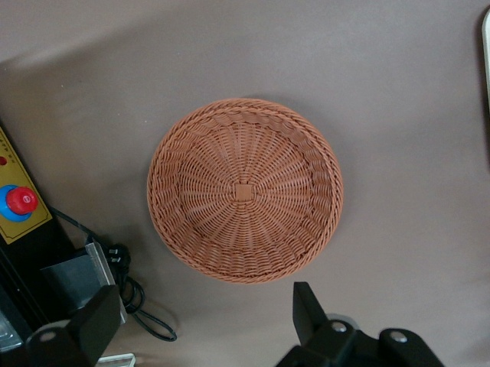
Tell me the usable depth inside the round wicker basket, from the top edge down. About 1.8 inches.
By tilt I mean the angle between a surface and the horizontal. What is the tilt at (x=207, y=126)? About 60 deg.
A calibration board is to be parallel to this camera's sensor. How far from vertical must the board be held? About 73 deg.
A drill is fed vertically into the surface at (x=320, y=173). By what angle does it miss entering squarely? About 64 deg.
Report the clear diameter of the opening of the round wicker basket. About 10.7 inches.
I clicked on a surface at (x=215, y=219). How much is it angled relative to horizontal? About 1 deg.
